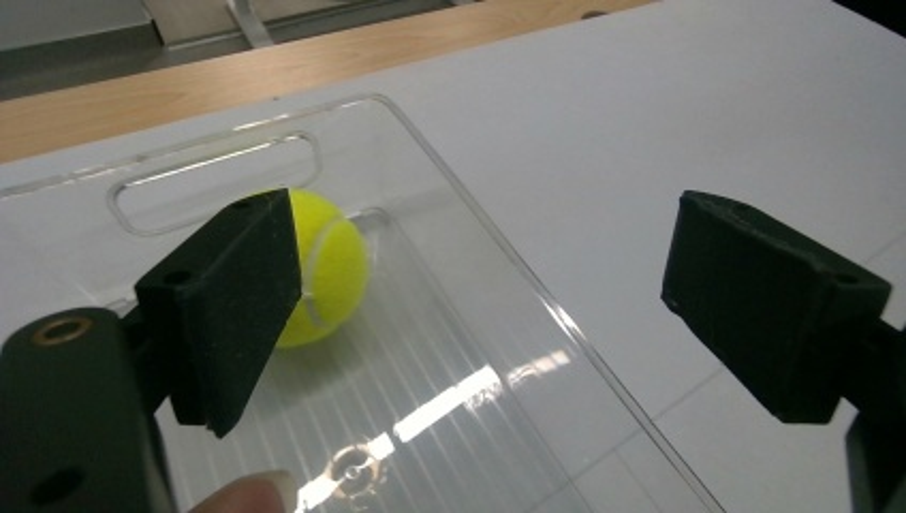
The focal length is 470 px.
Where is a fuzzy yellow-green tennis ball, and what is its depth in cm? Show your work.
Location: (327, 238)
Edge pixels: (321, 337), (331, 203)
Size in pixels = sqrt((331 - 321)**2 + (337 - 203)**2) = 134 px
Physical size ~ 5.4 cm
Depth = focal length * physical size / size in pixels = 470 * 5.4 / 134 = 18.9 cm
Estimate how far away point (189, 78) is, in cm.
36.6
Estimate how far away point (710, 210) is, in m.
0.087
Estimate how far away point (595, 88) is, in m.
0.362
